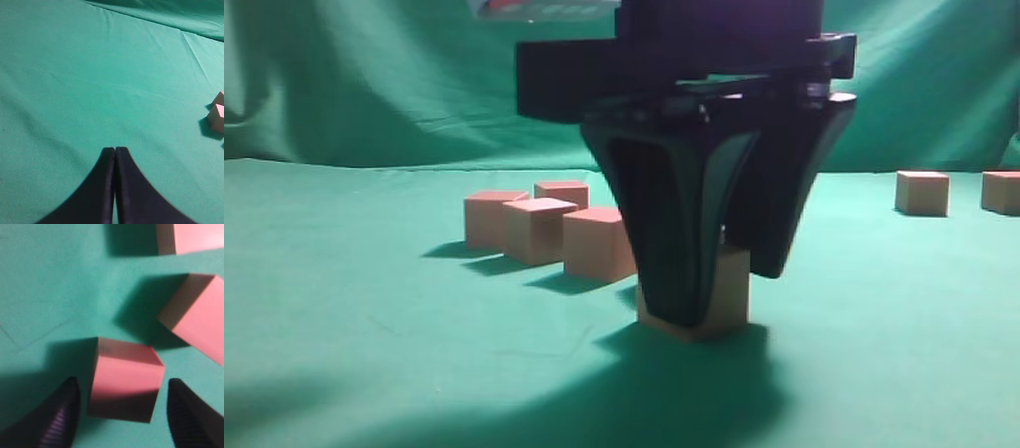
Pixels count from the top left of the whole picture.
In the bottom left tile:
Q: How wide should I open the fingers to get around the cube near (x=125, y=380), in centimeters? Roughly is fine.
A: Roughly 3 cm.
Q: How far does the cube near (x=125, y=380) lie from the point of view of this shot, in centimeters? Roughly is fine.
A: Roughly 10 cm.
